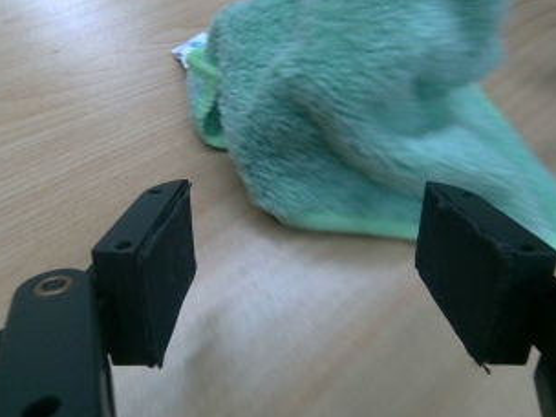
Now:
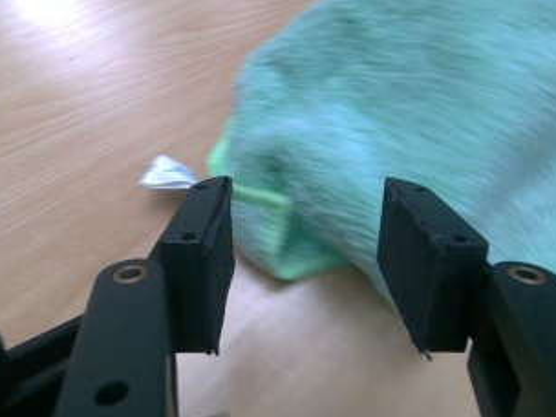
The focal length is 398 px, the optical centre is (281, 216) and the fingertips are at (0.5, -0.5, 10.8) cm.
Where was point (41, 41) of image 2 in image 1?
[22, 29]
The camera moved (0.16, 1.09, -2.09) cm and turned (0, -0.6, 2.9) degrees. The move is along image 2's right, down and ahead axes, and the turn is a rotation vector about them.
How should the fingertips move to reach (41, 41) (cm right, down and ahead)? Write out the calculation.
Same point in image 1: (22, 29)
Lens distortion: small
Corrected for the turn = (22, 29) rotated by (0, 0.6, -2.9) degrees = (19, 43)
Shift in x = 19 − 41 = -22 px
Pixels from centre = 19 − 281 = -262 px
Depth = (focal length × move right − pixels from centre × move ahead) ÷ shift = (398 × 0.16 − (-262) × (-2.09)) ÷ (-22) = (63.68 − 547.58) ÷ (-22) = -483.9 ÷ (-22) = 22.0 cm
Right of the camera ≈ -13.4 cm
Down from the camera ≈ -9.8 cm
Offset = (right, down, depth) − fingertips = (-13.4, -9.8, 22.0) − (0.5, -0.5, 10.8) = (-13.9, -9.3, 11.2) cm
Between the fingers? no
